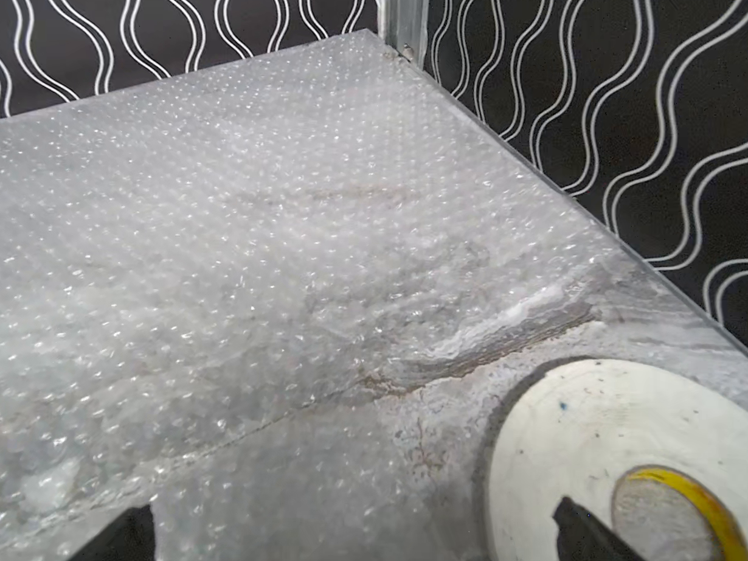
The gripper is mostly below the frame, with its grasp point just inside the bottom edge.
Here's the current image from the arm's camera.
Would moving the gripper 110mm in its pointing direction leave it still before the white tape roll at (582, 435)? No.
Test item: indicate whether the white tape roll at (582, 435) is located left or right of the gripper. Going by the photo, right.
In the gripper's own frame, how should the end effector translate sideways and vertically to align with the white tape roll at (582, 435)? The gripper should go 85mm to the right and 27mm down.
